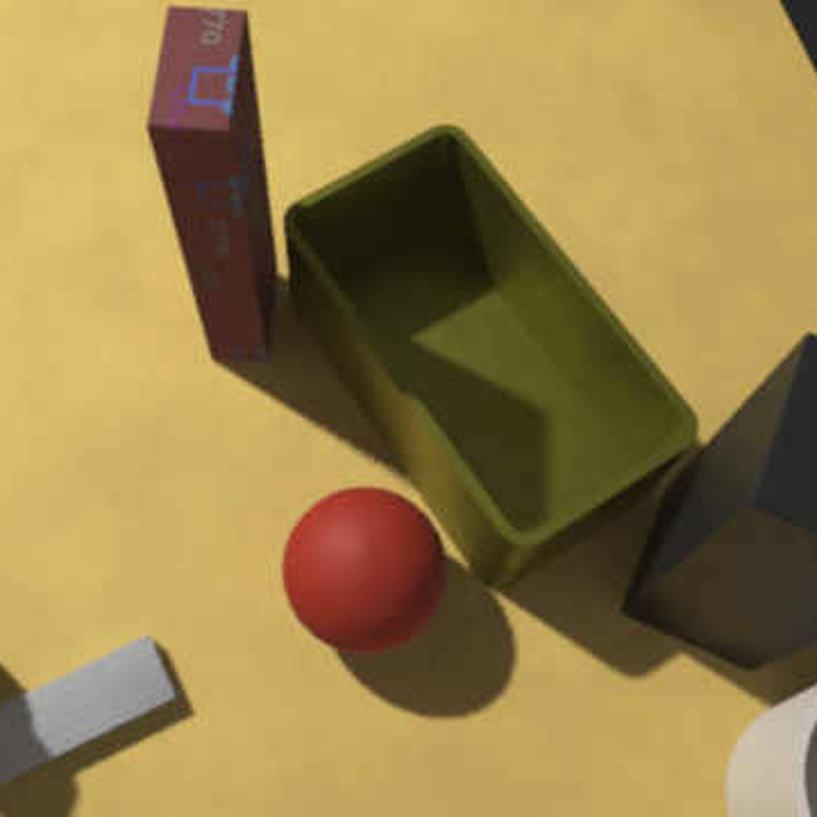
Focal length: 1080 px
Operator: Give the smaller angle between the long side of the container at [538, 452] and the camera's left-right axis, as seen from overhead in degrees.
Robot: 56°.
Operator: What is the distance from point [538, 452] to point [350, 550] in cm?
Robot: 12 centimetres.
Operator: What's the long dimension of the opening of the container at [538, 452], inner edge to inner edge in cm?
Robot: 16 centimetres.
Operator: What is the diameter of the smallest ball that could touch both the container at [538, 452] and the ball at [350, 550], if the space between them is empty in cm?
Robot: 1 centimetre.
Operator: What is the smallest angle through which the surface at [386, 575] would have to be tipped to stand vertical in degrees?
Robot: 68°.
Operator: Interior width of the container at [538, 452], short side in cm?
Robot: 8 centimetres.
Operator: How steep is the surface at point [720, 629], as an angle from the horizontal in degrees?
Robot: 90°.
